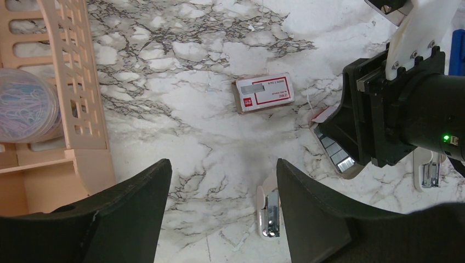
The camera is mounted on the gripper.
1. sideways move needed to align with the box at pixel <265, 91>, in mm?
45 mm to the right
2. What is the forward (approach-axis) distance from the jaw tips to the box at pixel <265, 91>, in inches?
5.3 in
